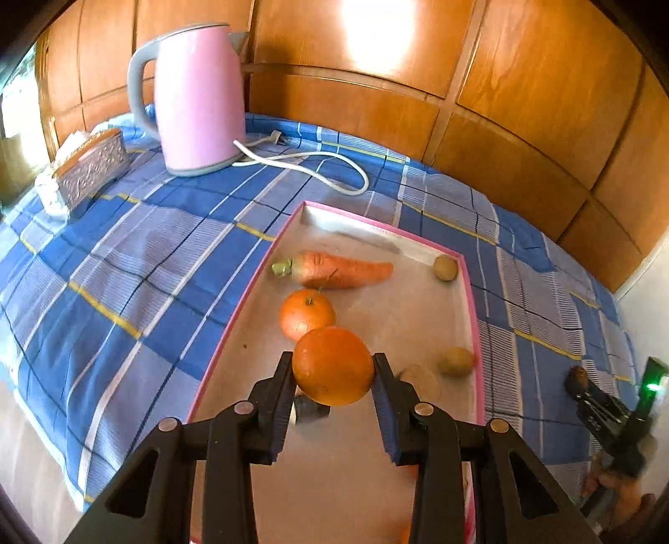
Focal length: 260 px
Suppose the picture is drawn on a screen starting at its top row. Which shows up first, the small orange fruit at pixel [333, 367] or the long orange carrot? -> the long orange carrot
Looking from the bottom of the picture upward, is the small orange fruit at pixel [333, 367] seen earlier than the long orange carrot? -> yes
